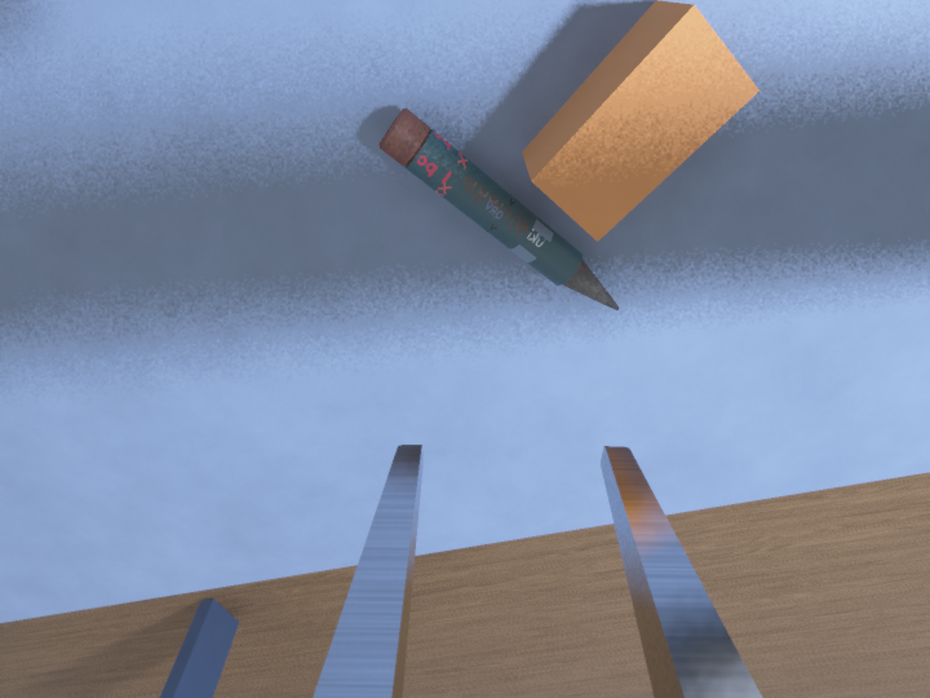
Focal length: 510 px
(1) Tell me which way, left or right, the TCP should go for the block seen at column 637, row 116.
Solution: Right.
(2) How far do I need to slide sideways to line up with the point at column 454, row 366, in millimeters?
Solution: Left: 18 mm.
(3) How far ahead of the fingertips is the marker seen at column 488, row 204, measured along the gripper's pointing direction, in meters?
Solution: 0.113 m.
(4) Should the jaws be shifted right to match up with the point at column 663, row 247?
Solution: Yes.
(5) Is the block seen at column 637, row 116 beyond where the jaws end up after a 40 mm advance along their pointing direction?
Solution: Yes.
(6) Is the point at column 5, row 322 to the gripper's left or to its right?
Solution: Left.
